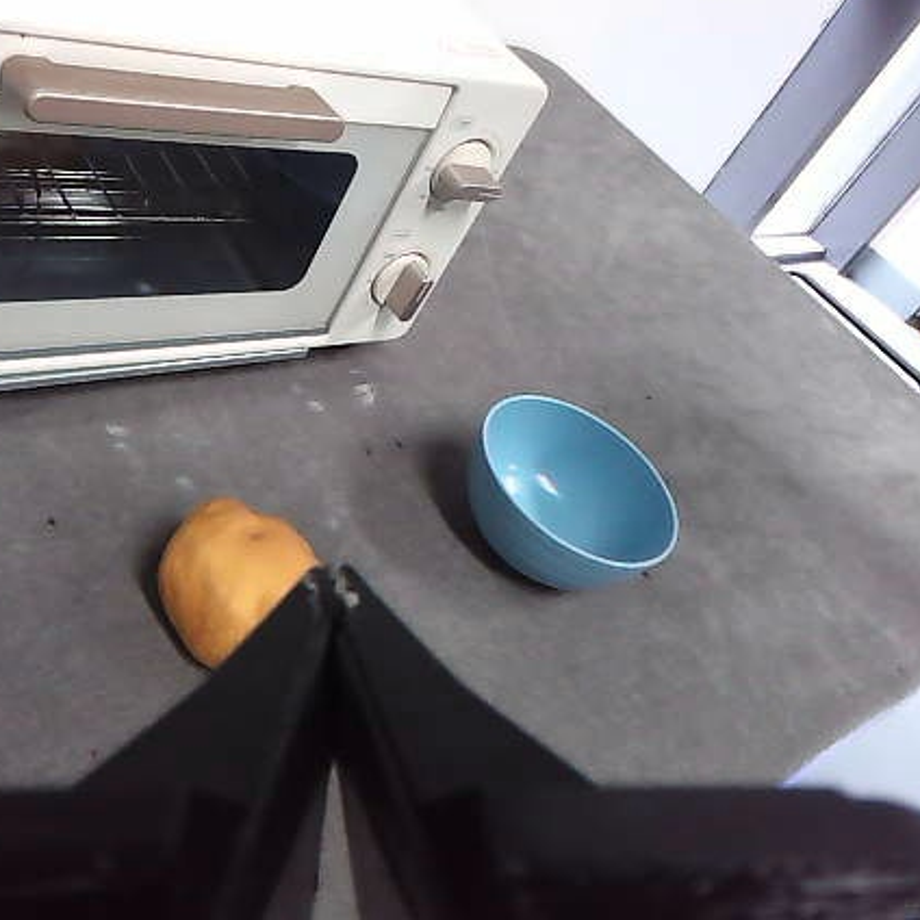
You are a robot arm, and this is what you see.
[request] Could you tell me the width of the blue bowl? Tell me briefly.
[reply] A grasp on the blue bowl requires a jaw opening of about 117 millimeters.
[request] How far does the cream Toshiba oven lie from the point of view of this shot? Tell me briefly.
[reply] The cream Toshiba oven lies at roughly 373 millimeters from the camera.
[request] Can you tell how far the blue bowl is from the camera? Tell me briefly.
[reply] The depth of the blue bowl is 579 millimeters.
